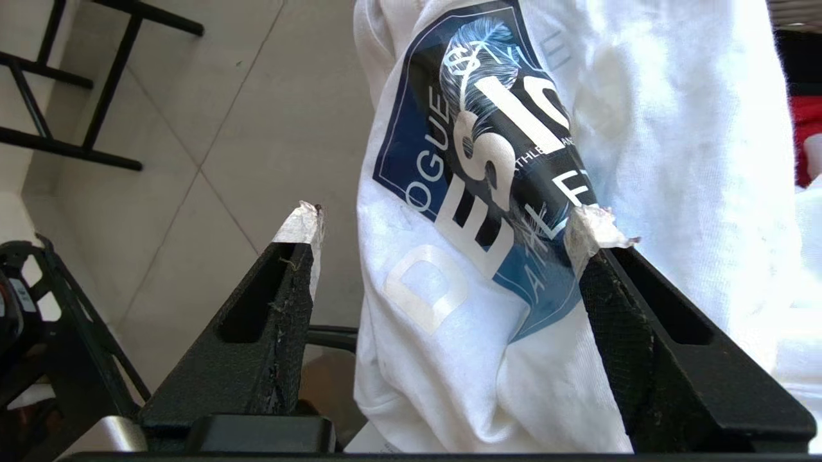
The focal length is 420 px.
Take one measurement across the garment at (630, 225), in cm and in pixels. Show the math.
Real size ≈ 18.5 cm
Endpoints: (359, 225), (796, 225)
Size in pixels = 796 − 359 = 437 px
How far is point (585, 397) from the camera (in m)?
0.133
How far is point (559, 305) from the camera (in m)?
0.153
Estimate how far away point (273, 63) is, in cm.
84.0
